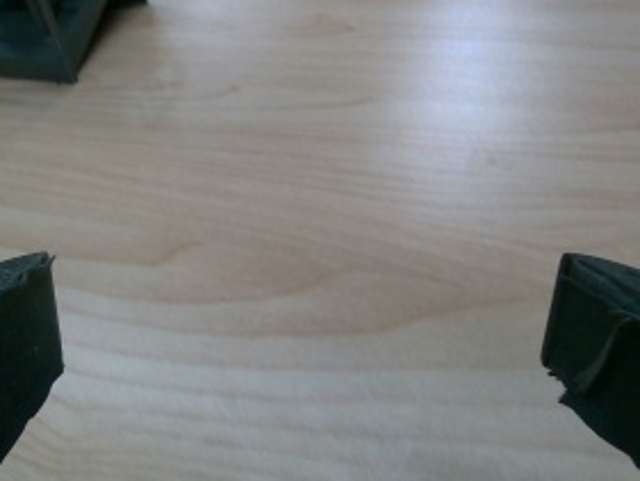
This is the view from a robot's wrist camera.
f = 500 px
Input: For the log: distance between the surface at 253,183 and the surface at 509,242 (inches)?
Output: 3.7in.
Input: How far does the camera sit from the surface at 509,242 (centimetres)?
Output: 17.4cm.
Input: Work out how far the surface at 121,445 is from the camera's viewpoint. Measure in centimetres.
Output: 13.2cm.
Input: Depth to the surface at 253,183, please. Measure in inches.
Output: 7.7in.
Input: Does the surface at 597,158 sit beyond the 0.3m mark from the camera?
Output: No.
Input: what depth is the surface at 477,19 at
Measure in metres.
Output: 0.268m.
